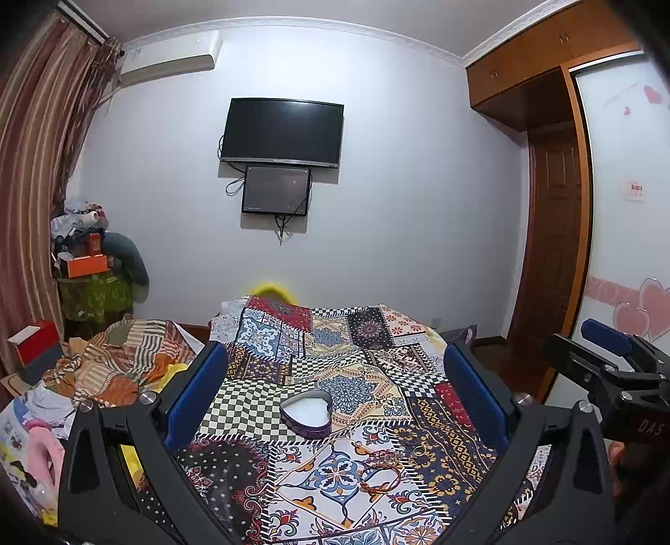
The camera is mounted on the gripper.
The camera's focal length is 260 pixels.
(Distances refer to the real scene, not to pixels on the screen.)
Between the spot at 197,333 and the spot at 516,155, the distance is 8.9 ft.
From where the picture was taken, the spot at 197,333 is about 3.2 ft away.
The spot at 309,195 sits 5.1 ft from the camera.
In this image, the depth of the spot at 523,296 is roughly 5.9 ft.
